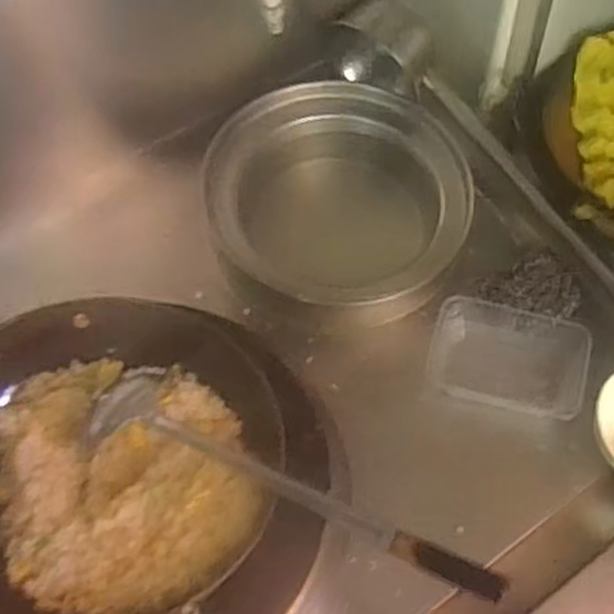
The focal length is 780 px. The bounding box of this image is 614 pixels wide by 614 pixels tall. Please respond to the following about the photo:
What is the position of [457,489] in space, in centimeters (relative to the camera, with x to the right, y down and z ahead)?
(16.8, 20.3, 84.5)

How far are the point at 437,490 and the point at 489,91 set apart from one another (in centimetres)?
50.8

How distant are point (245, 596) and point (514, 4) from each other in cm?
71.5

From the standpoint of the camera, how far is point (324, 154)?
970 mm

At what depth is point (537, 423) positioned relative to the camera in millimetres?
855

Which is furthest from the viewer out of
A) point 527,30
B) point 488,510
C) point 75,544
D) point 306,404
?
point 527,30

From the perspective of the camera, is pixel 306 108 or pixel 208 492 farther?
pixel 306 108

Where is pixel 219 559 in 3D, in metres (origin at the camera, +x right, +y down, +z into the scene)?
(-0.076, 0.221, 0.671)

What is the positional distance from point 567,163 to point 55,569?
75.0 centimetres

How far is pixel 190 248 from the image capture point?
949 mm

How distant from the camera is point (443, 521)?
83.3cm

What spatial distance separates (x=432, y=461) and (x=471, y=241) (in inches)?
10.90

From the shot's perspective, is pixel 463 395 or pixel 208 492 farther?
pixel 463 395

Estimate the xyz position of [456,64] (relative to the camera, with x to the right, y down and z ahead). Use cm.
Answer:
(23.6, -37.4, 125.9)

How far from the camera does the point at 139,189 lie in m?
0.978

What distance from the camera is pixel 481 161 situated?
3.143ft

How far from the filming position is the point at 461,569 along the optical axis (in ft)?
1.912

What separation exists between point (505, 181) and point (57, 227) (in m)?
0.541

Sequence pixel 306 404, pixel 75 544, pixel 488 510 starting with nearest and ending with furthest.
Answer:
pixel 75 544
pixel 306 404
pixel 488 510

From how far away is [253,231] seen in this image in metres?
0.947

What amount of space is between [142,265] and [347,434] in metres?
0.321

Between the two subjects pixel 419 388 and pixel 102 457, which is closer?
pixel 102 457

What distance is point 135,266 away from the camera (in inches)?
38.09
